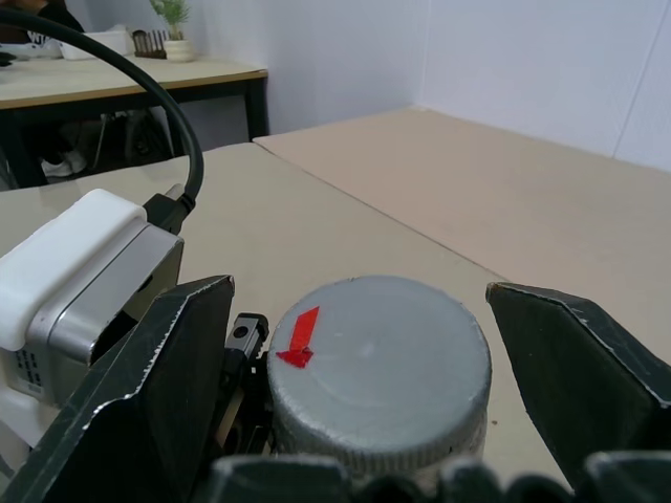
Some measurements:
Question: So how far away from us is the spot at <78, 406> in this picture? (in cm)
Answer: 5.7cm.

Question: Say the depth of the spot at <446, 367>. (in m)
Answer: 0.078m.

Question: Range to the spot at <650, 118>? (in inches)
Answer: 21.2in.

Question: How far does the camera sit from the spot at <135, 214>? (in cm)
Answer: 11.5cm.

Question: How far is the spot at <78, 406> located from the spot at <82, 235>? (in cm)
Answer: 5.9cm.

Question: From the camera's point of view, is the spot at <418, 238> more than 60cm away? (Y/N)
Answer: N.

